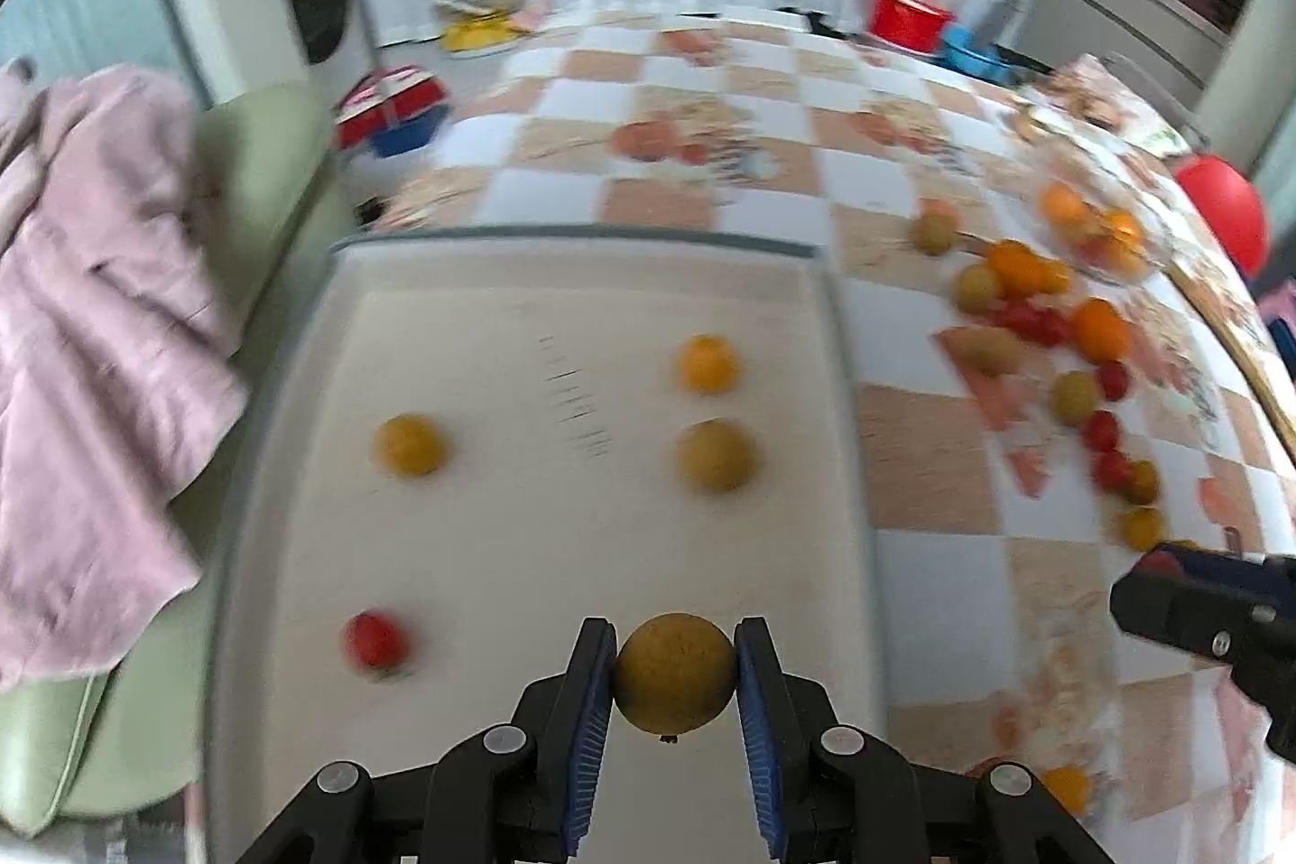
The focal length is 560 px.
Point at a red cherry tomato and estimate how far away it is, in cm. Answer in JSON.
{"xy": [376, 642], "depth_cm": 15.0}
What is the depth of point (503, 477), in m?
0.193
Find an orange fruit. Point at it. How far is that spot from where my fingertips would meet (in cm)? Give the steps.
Where the fingertips would meet: at (674, 636), depth ≈ 13.1 cm
Orange fruit: at (707, 357), depth ≈ 19.9 cm
Forward = object depth - fingertip depth = 19.9 - 13.1 = 6.8 cm
Right of the fingertips ≈ 1.2 cm
Down from the fingertips ≈ -8.4 cm
Straight-line distance = √(forward² + right² + down²) = √(6.8² + 1.2² + (-8.4)²) = 10.9 cm
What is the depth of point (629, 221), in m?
0.264
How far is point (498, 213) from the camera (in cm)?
25.8
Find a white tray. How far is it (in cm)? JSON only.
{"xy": [536, 345], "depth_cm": 21.7}
